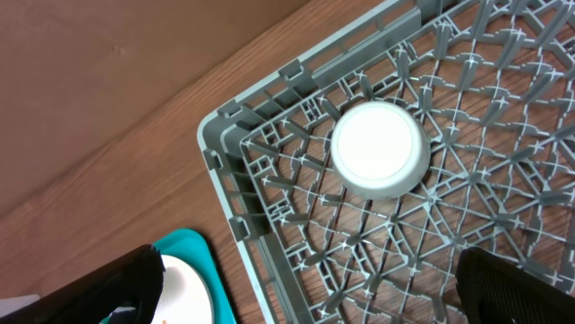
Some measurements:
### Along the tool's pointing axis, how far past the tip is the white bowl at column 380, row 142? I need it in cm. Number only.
23.9

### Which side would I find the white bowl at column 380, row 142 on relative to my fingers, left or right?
right

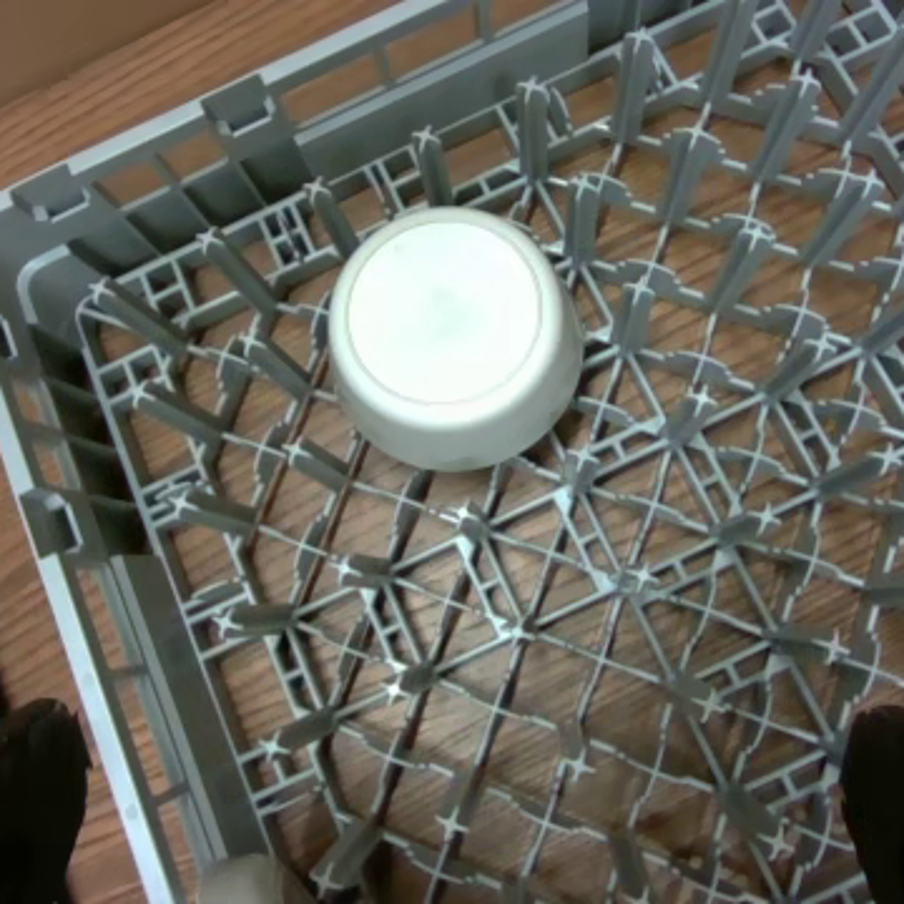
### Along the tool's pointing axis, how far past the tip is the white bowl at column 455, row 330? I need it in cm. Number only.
25.3

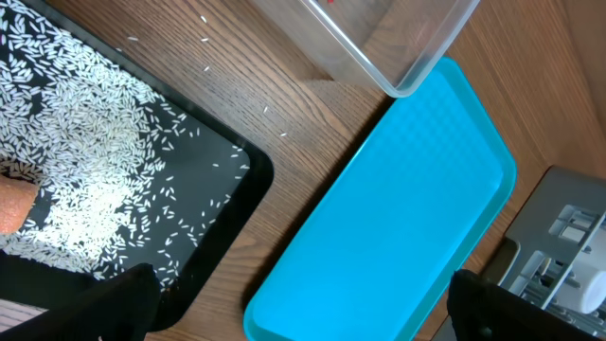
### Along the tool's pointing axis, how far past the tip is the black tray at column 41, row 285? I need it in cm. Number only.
10.1

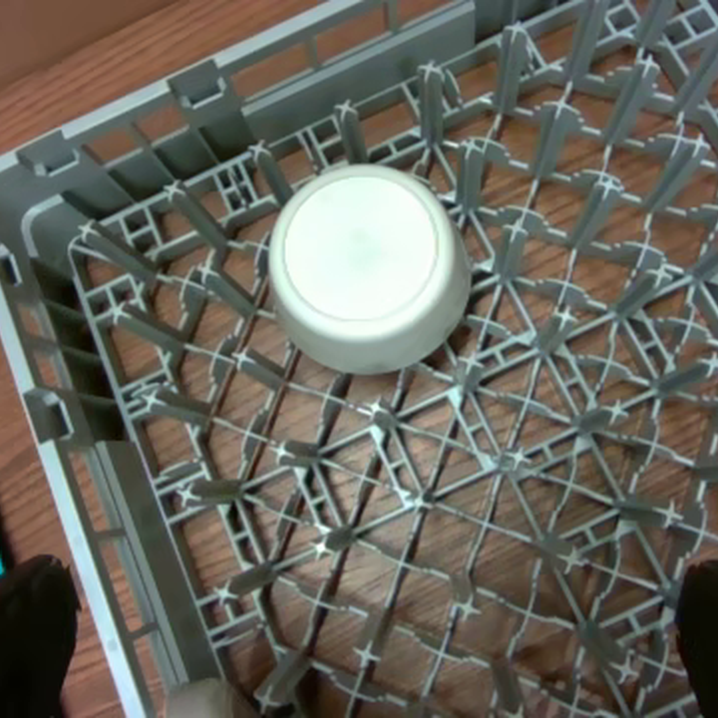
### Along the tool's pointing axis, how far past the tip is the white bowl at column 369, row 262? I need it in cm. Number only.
25.3

